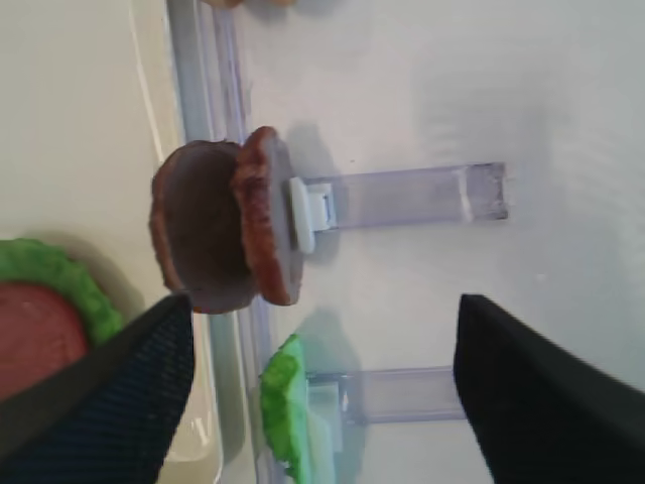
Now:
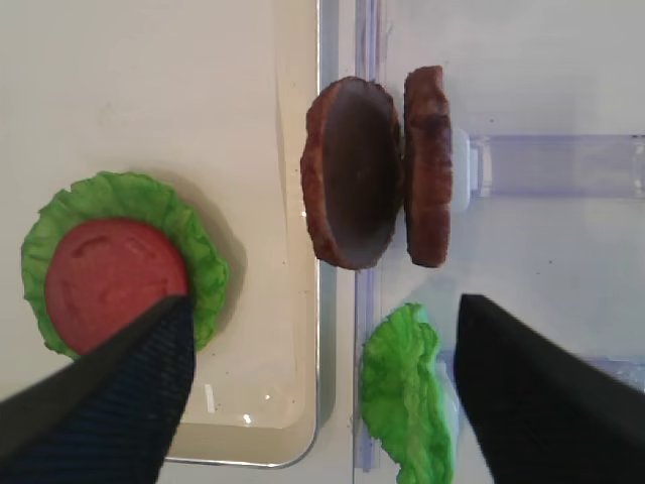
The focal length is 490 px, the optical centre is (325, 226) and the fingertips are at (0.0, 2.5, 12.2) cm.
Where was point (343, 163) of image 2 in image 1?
[192, 221]
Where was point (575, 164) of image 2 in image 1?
[414, 197]
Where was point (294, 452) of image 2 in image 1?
out of view
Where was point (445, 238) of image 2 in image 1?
[281, 281]
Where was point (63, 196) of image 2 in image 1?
out of view
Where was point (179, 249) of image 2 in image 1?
[75, 305]
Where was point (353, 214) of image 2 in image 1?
[210, 264]
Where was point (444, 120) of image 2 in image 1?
[259, 182]
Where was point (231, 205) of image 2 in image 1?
[124, 258]
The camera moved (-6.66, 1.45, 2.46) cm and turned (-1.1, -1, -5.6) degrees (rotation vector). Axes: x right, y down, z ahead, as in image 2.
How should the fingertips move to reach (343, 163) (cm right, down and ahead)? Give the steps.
Match in image 1: (192, 221)
Lens distortion: small
Corrected for the turn = (192, 221) rotated by (1.1, 1, 5.6) degrees = (203, 199)
Shift in x = 203 - 343 = -140 px
Pixels from centre = 203 - 325 = -122 px
Depth = (focal length * move right - pixels from centre * move ahead) / shift = (490 * (-6.66) - (-122) * 2.46) / (-140) = (-3263.4 - (-300.12)) / (-140) = -2963.28 / (-140) = 21.2 cm
Right of the camera = (x - centre x) * depth / focal length = (343 - 325) * 21.2 / 490 = 0.8 cm
Down from the camera = (y - centre y) * depth / focal length = (163 - 226) * 21.2 / 490 = -2.7 cm
Offset = (right, down, depth) - fingertips = (0.8, -2.7, 21.2) - (0.0, 2.5, 12.2) = (0.8, -5.2, 9.0) cm
Would the fingertips close on that exact spot? no
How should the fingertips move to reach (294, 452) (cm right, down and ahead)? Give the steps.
Match in image 1: out of view, so can't triangulate
Depth by eye ~ 29.2 cm
Right of the camera ~ -1.8 cm
Down from the camera ~ 13.3 cm
Offset = (right, down, depth) - fingertips = (-1.8, 13.3, 29.2) - (0.0, 2.5, 12.2) = (-1.8, 10.8, 17.0) cm
Would the fingertips close on that exact spot? no
